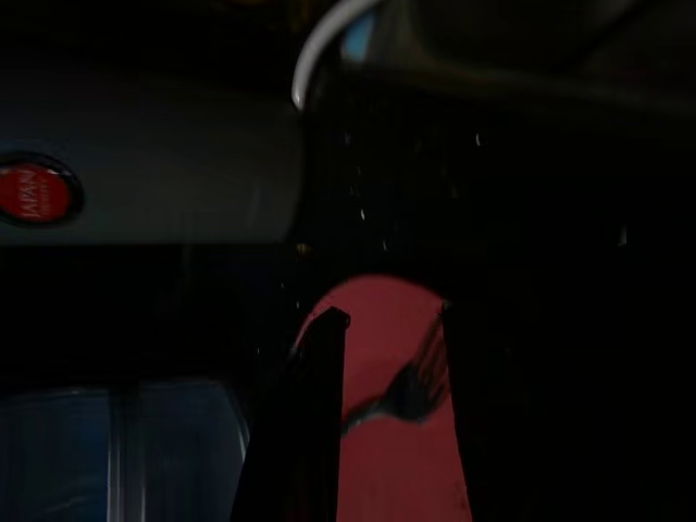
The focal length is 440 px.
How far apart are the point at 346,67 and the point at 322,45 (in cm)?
2.8

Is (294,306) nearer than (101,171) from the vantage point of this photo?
No

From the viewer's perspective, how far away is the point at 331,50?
308 mm

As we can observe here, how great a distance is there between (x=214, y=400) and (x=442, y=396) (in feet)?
0.93

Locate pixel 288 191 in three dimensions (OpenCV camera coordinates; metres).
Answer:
(-0.044, -0.047, 0.308)

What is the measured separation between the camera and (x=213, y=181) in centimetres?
28.2

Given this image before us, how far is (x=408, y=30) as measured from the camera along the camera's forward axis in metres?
0.27

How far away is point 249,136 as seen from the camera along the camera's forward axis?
0.28m

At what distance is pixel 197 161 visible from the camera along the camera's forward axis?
27.1cm

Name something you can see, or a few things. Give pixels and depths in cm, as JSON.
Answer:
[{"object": "fork", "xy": [408, 389], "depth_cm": 17.4}]

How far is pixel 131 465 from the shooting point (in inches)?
12.57

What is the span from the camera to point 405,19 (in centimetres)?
27.7

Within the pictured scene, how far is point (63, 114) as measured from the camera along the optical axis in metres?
0.23

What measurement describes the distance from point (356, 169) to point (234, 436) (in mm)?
250

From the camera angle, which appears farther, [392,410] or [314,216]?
[314,216]

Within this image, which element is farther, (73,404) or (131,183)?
(73,404)

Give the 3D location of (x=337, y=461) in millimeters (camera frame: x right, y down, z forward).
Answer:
(-2, 33, 72)

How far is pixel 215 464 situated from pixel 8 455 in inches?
5.62
